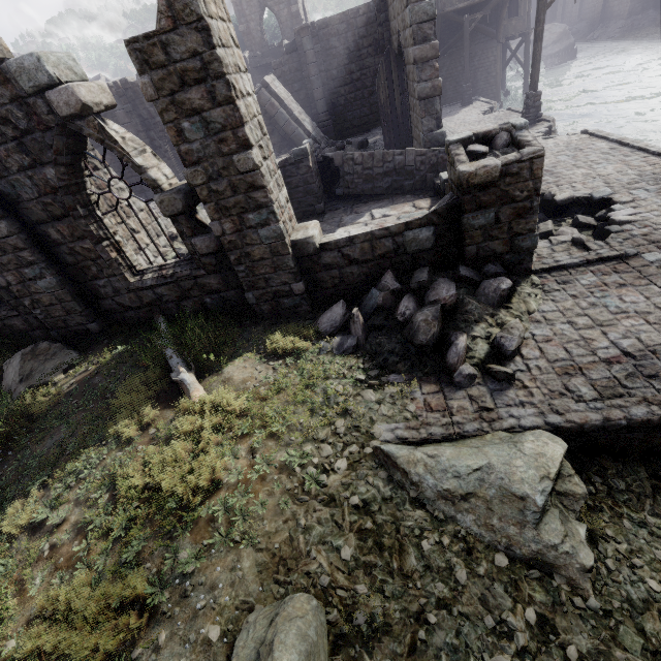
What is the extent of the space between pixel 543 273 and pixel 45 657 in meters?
9.28

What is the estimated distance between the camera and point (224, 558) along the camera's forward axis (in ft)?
12.3

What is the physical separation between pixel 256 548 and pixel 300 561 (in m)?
0.53

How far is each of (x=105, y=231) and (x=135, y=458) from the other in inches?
199

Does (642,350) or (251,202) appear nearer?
(642,350)

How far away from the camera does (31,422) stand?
6391 mm

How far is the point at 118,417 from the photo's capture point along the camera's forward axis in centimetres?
561

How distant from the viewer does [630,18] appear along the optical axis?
1399 inches

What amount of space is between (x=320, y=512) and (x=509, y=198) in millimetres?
5945

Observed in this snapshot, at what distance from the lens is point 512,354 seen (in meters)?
5.33

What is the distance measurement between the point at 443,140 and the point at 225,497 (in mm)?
12068

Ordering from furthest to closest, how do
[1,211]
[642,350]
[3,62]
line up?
[1,211]
[3,62]
[642,350]

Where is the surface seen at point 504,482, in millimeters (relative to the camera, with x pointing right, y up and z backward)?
(1936, -1694, -3676)

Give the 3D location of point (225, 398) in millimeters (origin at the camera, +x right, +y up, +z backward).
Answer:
(-1741, -1123, -5488)

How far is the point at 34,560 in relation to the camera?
165 inches

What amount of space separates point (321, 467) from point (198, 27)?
6.39 metres

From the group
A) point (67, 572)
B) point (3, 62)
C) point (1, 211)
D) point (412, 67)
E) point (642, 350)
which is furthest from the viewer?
point (412, 67)

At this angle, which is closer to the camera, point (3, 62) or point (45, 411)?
point (3, 62)

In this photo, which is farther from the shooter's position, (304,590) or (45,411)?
(45,411)

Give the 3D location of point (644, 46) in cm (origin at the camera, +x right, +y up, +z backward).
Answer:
(2945, 2655, -3095)

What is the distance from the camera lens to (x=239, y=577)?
3533 mm

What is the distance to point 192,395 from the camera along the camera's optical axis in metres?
5.62

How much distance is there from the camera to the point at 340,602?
329 cm
